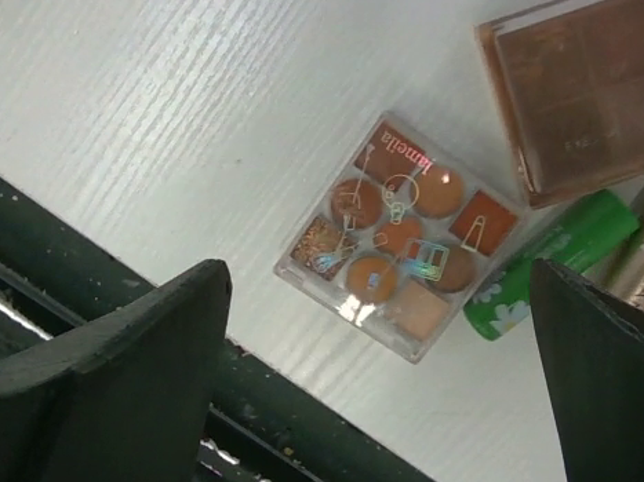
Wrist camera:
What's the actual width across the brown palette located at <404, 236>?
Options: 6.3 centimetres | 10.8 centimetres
6.3 centimetres
